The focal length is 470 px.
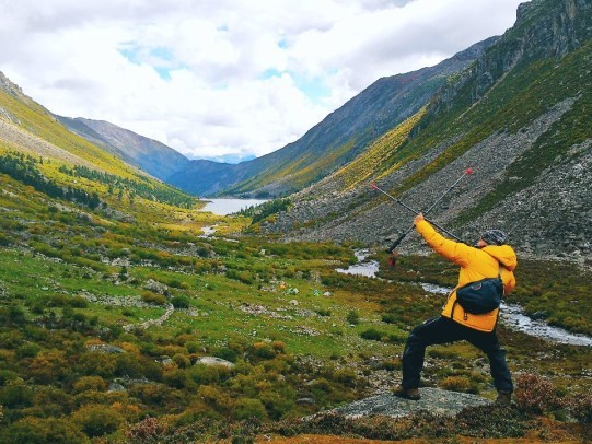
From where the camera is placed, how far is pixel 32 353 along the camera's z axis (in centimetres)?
1991

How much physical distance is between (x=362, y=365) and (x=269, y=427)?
43.2 ft

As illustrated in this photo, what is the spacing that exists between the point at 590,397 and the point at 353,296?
3589cm

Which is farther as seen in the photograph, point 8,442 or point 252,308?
point 252,308

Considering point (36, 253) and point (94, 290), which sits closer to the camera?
point (94, 290)

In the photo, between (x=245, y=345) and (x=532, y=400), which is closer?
(x=532, y=400)

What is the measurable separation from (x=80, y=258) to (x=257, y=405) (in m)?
28.7

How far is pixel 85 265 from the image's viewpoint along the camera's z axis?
3938cm

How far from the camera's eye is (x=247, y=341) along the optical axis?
1041 inches

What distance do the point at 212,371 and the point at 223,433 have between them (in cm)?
850

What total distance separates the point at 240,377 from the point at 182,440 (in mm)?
8210

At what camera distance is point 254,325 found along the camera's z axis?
101 ft

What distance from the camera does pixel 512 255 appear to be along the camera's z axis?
11.7m

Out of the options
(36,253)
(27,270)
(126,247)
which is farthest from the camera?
(126,247)

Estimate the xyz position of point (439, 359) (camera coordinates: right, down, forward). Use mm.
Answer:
(8204, 7851, 26548)

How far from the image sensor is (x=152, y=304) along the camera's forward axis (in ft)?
106

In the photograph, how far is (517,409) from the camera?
12137 millimetres

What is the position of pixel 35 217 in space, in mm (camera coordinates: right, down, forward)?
(-31530, -591, 60555)

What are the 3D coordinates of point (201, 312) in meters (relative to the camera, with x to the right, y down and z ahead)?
(-6.26, 6.07, 32.50)

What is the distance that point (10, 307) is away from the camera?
2485cm

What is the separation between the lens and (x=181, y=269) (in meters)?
49.3

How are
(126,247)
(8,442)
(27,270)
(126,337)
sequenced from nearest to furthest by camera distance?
(8,442), (126,337), (27,270), (126,247)

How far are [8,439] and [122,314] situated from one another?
1513 centimetres
